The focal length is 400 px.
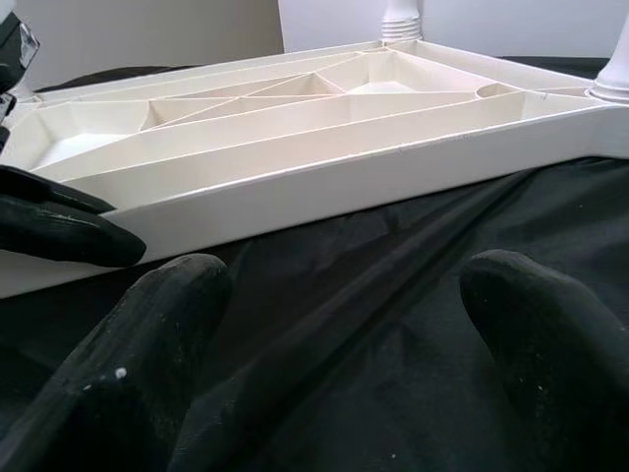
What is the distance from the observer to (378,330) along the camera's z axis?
0.15m

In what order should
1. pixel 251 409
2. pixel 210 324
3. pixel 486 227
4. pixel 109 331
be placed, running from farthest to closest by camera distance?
pixel 486 227 > pixel 251 409 > pixel 210 324 > pixel 109 331

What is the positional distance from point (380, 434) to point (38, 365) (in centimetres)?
12.3

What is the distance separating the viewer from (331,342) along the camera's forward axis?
5.61 inches

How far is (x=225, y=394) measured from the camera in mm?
129

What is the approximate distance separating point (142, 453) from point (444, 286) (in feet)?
0.43

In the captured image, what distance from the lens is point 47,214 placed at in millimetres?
138

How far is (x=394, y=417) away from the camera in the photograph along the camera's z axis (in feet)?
0.39

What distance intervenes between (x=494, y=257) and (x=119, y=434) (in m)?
0.08

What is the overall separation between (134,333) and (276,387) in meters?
0.08

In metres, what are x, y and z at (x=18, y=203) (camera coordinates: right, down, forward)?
(-0.101, -0.010, 0.135)

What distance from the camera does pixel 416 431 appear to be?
0.379 feet

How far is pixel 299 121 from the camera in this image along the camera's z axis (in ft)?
0.92

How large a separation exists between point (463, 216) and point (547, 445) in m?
0.14

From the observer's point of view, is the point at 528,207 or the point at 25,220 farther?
the point at 528,207

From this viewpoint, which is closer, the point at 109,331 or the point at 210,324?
the point at 109,331

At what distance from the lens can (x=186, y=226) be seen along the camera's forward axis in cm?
17.5

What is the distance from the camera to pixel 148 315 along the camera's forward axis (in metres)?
0.07

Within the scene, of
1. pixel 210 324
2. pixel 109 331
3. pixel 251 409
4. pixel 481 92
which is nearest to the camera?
pixel 109 331

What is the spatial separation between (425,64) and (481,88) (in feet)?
0.42

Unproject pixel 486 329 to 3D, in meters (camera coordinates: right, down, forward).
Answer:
(0.038, 0.022, 0.089)

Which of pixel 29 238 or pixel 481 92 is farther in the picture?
pixel 481 92

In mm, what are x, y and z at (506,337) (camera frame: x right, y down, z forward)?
(39, 22, 81)
